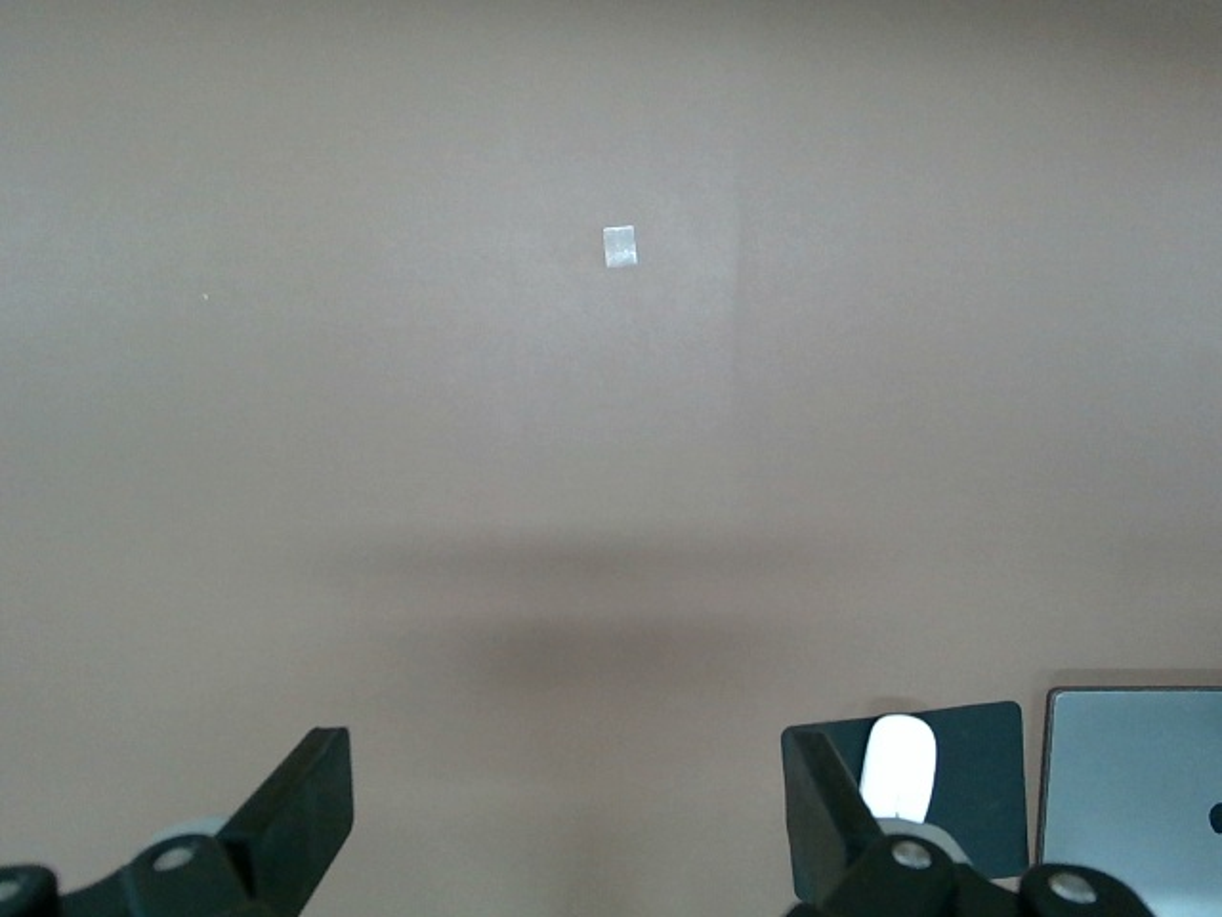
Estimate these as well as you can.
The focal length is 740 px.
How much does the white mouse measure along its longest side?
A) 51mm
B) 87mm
B
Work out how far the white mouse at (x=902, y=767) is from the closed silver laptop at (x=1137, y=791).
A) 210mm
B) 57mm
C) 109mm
A
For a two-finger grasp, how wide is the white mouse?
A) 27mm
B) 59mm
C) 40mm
B
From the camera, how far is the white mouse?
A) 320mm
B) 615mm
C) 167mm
B
